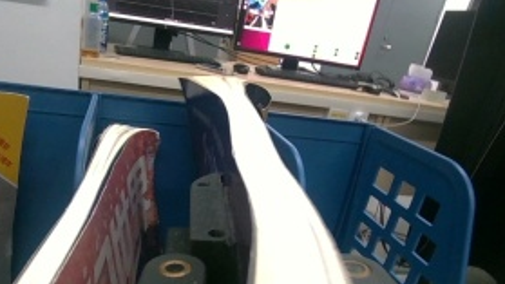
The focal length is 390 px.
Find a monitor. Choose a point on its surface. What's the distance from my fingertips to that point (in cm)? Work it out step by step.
Where the fingertips would meet: pixel (233, 210), depth ~ 11.4 cm
Monitor: pixel (306, 15), depth ~ 173.1 cm
Forward = object depth - fingertip depth = 173.1 - 11.4 = 161.7 cm
Right of the fingertips ~ 46.1 cm
Down from the fingertips ~ -75.7 cm
Straight-line distance = sqrt(forward**2 + right**2 + down**2) = sqrt(161.7**2 + 46.1**2 + (-75.7)**2) = 184.4 cm
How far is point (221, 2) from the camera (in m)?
1.679
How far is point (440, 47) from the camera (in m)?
2.081
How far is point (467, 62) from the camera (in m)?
1.268
